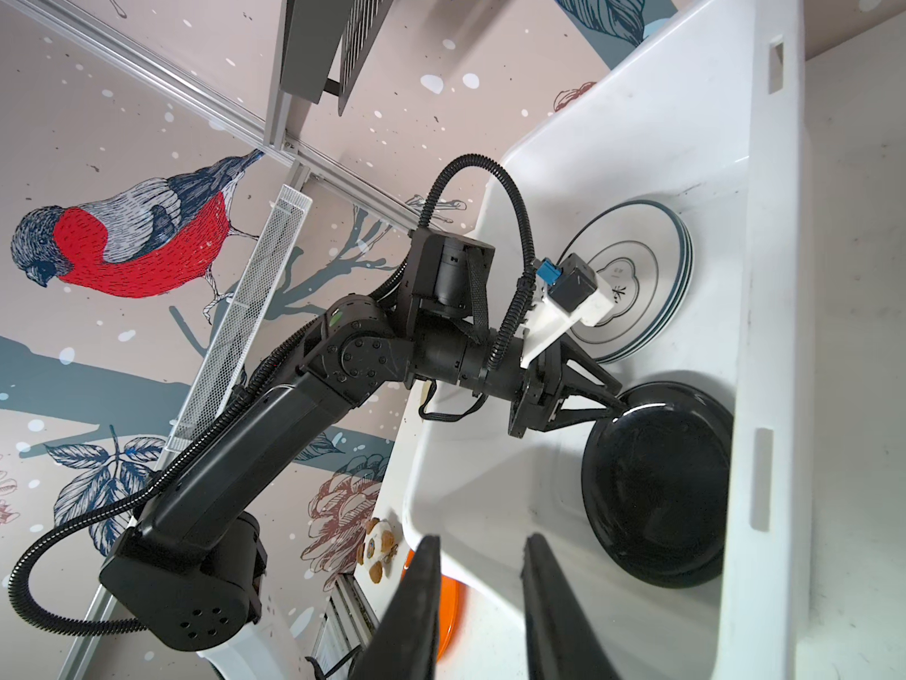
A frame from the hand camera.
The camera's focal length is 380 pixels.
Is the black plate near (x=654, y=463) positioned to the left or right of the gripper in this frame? right
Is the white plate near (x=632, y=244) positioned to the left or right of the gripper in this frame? right
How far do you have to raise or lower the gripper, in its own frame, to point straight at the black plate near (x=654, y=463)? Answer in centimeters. 15.5 centimeters down
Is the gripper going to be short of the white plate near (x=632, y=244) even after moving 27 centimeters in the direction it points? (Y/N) Y
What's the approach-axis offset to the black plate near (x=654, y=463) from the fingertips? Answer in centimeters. 18.5 centimeters
